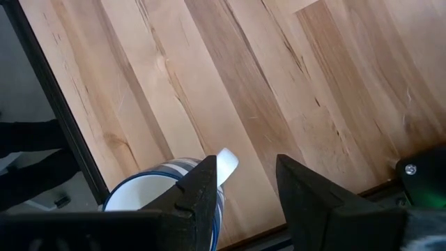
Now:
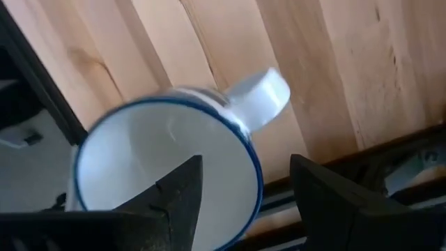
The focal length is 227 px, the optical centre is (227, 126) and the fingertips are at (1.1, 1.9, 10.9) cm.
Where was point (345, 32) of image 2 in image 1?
[296, 116]
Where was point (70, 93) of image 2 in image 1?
[102, 164]
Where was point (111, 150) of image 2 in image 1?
[124, 204]
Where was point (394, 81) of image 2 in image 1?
[341, 148]
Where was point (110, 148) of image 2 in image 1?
[124, 202]
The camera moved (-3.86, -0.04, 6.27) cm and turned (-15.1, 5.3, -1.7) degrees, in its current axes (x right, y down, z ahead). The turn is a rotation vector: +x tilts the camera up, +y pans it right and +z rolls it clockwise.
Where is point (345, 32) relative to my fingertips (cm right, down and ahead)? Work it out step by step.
Match in image 1: (296, 116)
Lens distortion: small
Corrected for the turn = (296, 116) rotated by (15.1, -5.3, 1.7) degrees = (277, 57)
Shift in x = 277 − 345 = -68 px
Pixels from centre = 277 − 227 = 50 px
Depth = (focal length × move right − pixels from centre × move ahead) / shift = (227 × (-3.86) − 50 × 6.27) / (-68) = (-876.22 − 313.5) / (-68) = -1189.72 / (-68) = 17.5 cm
Right of the camera ≈ 9.2 cm
Down from the camera ≈ -7.4 cm
Offset = (right, down, depth) − fingertips = (9.2, -7.4, 17.5) − (1.1, 1.9, 10.9) = (8.1, -9.3, 6.6) cm
Would closing now pinch that exact spot? no
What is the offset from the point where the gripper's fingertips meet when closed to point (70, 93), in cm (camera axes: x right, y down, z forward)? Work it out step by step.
Match in image 1: (102, 164)
Lens distortion: small
Corrected for the turn = (102, 164) rotated by (15.1, -5.3, 1.7) degrees = (74, 100)
Shift in y = 100 − 93 = 7 px, too small to triangulate
Depth by eye ≈ 19.8 cm
Right of the camera = (x − centre x) × depth / focal length = (70 − 227) × 19.8 / 227 = -13.7 cm
Down from the camera = (y − centre y) × depth / focal length = (93 − 126) × 19.8 / 227 = -2.9 cm
Offset = (right, down, depth) − fingertips = (-13.7, -2.9, 19.8) − (1.1, 1.9, 10.9) = (-14.8, -4.8, 8.9) cm
Would closing now pinch that exact spot? no
